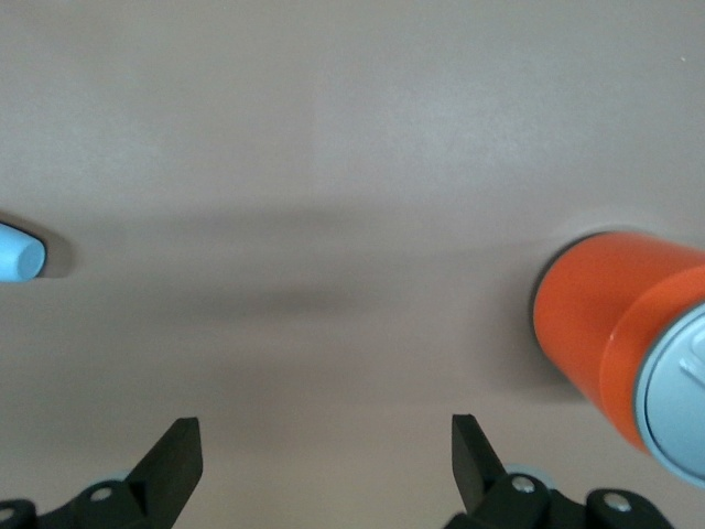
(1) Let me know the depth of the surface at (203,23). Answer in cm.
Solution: 45.4
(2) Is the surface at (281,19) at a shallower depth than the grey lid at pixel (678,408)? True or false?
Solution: false
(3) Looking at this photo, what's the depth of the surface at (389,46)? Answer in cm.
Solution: 44.8
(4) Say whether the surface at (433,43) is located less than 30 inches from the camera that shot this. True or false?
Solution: true
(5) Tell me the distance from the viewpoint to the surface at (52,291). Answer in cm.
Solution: 53.7
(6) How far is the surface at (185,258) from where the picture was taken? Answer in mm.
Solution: 516
